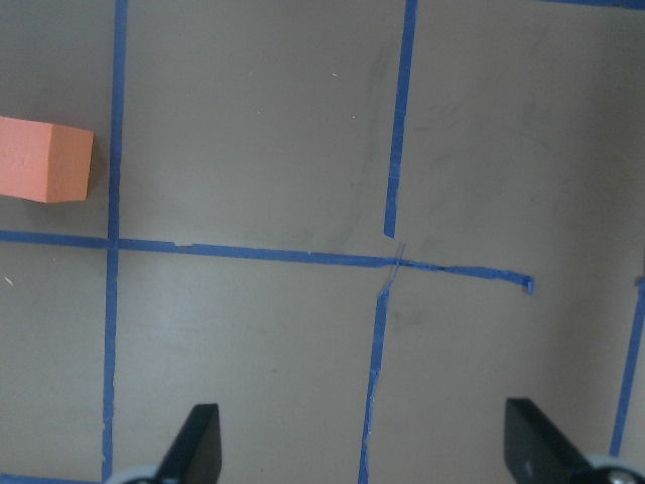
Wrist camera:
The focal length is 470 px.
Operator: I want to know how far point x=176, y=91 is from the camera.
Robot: 39.7 centimetres
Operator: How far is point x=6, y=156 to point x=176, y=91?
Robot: 13.8 centimetres
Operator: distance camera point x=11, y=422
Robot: 43.5 centimetres
